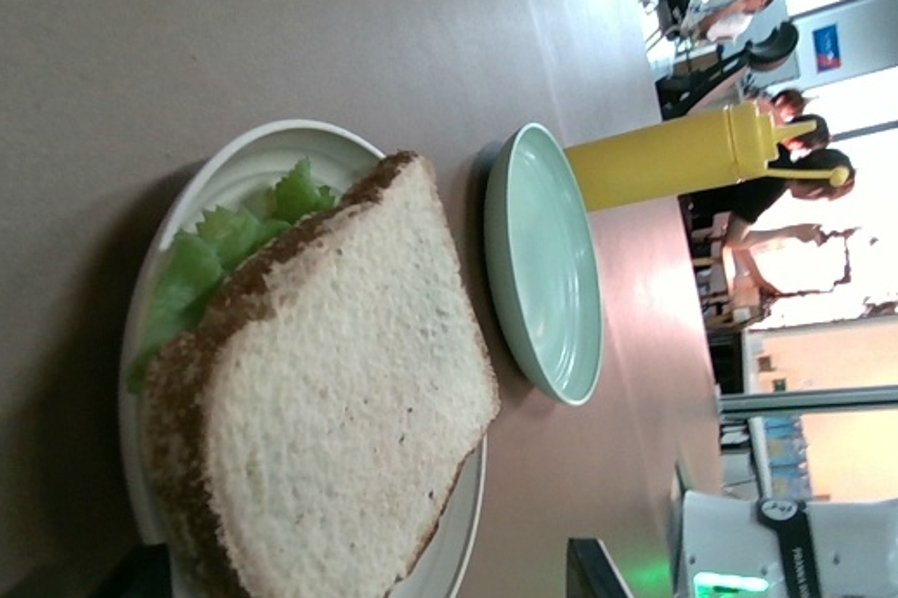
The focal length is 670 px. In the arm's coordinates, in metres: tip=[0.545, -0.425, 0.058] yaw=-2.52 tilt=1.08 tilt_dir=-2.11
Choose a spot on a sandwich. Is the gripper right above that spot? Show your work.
Sandwich: pixel (323, 444)
Where the gripper would land: (341, 554)
Offset right in the picture ≈ -0.007 m
Offset up in the picture ≈ 0.027 m
Picture right, in the arm's axes = (cos(yaw), sin(yaw)) = (cos(-2.52), sin(-2.52)) = (-0.813, -0.582)
Picture up, in the arm's axes = (-sin(yaw), cos(yaw)) = (0.582, -0.813)
Move = offset right × picture right + offset up × picture up = -0.007 × (-0.813, -0.582) + 0.027 × (0.582, -0.813) = (0.021, -0.018) m
Goal = tip + move = (0.545, -0.425) + (0.021, -0.018) = (0.566, -0.443) m
Length of the move = √(0.021² + (-0.018)²) = 0.028 m
Lined up (within 0.02 m)? 0.028 ≥ 0.02, so no
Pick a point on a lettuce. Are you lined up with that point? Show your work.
Lettuce: pixel (219, 252)
Where the gripper would land: (341, 554)
Offset right in the picture ≈ -0.023 m
Offset up in the picture ≈ 0.079 m
Picture right, in the arm's axes = (cos(yaw), sin(yaw)) = (cos(-2.52), sin(-2.52)) = (-0.813, -0.582)
Picture up, in the arm's axes = (-sin(yaw), cos(yaw)) = (0.582, -0.813)
Move = offset right × picture right + offset up × picture up = -0.023 × (-0.813, -0.582) + 0.079 × (0.582, -0.813) = (0.065, -0.051) m
Goal = tip + move = (0.545, -0.425) + (0.065, -0.051) = (0.610, -0.476) m
Length of the move = √(0.065² + (-0.051)²) = 0.083 m
Lined up (within 0.02 m)? 0.083 ≥ 0.02, so no
